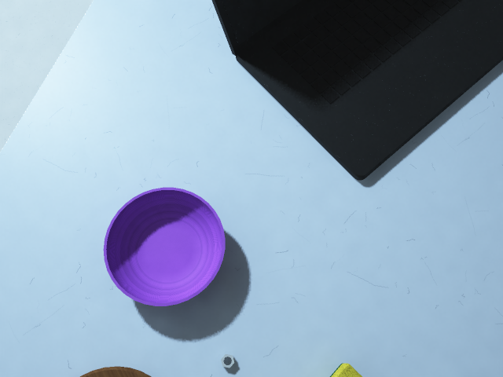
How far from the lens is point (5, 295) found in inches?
20.92

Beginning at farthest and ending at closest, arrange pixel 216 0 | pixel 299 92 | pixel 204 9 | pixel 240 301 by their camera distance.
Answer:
pixel 204 9 → pixel 299 92 → pixel 216 0 → pixel 240 301

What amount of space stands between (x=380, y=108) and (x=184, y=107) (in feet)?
0.815

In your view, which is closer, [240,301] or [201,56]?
[240,301]

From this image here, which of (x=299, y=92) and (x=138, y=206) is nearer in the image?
(x=138, y=206)

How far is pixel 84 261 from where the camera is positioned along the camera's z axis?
0.545m

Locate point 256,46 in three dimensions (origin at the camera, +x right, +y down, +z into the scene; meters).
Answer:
(0.007, -0.188, 0.632)

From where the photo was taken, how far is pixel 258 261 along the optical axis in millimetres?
545

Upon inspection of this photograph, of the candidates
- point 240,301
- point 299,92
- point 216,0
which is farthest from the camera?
point 299,92

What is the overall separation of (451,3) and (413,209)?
0.997ft

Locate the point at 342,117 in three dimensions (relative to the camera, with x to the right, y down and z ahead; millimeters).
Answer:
(113, -89, 596)

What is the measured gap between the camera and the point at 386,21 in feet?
2.116

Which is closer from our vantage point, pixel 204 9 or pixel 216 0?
pixel 216 0

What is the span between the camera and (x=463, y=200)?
57.2 cm

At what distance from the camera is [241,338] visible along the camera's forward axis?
51.7cm

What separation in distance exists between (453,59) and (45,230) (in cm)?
55.4

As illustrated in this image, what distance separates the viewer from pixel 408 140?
588mm

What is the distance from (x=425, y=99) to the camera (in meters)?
0.605

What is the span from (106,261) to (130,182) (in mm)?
109

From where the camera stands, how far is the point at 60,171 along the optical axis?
58.3cm

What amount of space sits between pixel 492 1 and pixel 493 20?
3.3 cm

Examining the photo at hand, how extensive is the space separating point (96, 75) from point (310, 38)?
288 millimetres

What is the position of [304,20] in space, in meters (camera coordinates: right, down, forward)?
(0.072, -0.228, 0.647)
